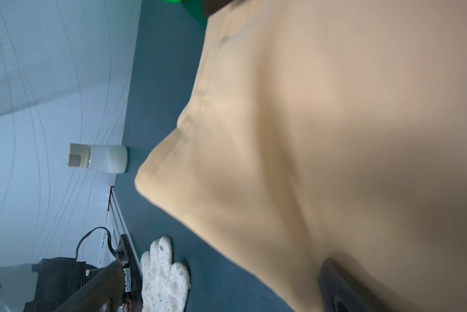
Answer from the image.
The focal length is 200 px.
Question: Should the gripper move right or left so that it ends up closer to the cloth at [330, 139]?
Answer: right

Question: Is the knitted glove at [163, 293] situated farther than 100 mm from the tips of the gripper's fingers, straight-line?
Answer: yes

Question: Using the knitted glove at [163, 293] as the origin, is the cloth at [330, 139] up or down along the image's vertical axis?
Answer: up

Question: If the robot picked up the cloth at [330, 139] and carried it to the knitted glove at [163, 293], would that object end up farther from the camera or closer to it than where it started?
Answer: farther

